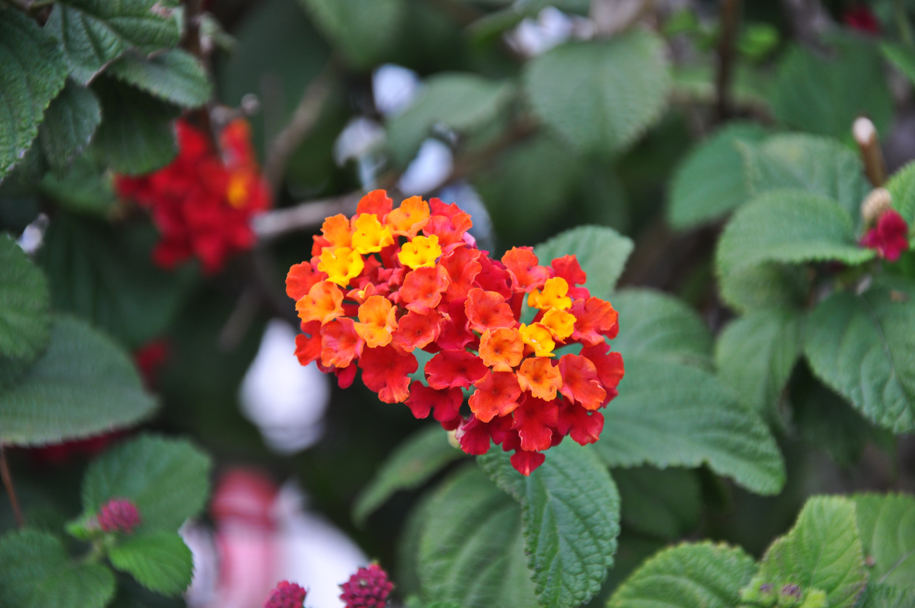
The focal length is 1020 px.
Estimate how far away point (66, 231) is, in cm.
25.4
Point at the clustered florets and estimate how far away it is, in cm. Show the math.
Position in the image: (459, 325)
Endpoints: (295, 265), (608, 399)
Span in pixels = √((608 - 295)² + (399 - 265)²) = 340 px
True span ≈ 5.5 cm
Distance from the camera = focal length × true span / span in pixels = 1020 × 5.5 / 340 = 16.5 cm
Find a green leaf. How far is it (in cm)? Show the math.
Position in the image: (688, 427)
Endpoints: (613, 399), (783, 463)
Span in pixels = √((783 - 613)² + (463 - 399)²) = 182 px
True span ≈ 3.6 cm
Distance from the camera = focal length × true span / span in pixels = 1020 × 3.6 / 182 = 20.2 cm
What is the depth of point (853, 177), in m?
0.23
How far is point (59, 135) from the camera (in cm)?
19.2
